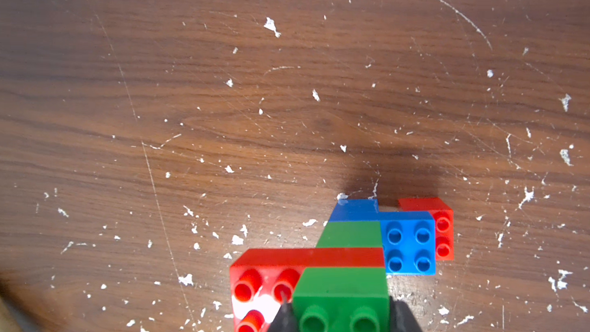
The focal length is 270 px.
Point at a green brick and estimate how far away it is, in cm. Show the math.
Pixel: (350, 233)
Opposite edges: (321, 234), (381, 234)
Apparent size = 381 - 321 = 60 px
Physical size ~ 2.9 cm
Depth = focal length * physical size / apparent size = 270 * 2.9 / 60 = 13.1 cm
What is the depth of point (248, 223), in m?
0.227
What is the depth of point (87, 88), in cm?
23.1
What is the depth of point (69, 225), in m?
0.245
